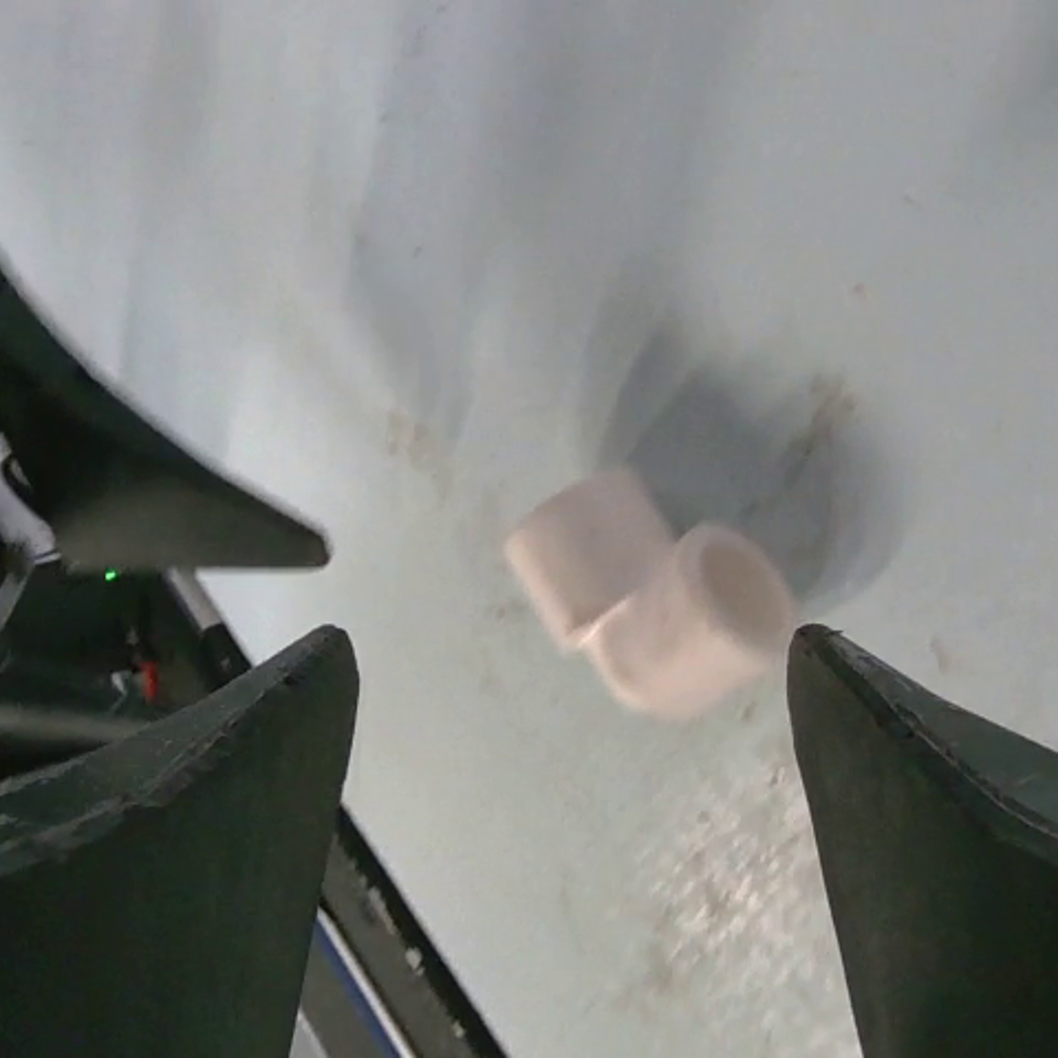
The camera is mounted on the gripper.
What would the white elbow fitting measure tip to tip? 59 mm.
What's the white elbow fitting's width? 40 mm.
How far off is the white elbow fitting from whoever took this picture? 197 mm.
